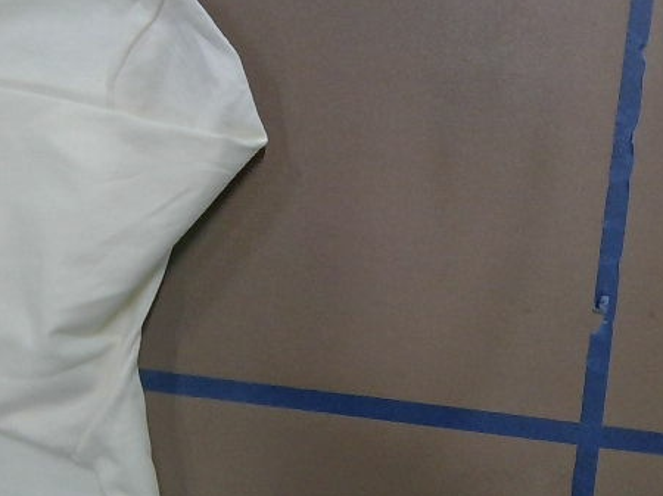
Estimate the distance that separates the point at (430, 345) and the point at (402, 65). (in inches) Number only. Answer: 5.0
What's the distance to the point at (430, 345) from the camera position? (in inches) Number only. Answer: 12.1
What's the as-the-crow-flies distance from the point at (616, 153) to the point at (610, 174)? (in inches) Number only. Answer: 0.4
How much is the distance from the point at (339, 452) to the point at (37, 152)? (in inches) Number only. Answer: 7.7
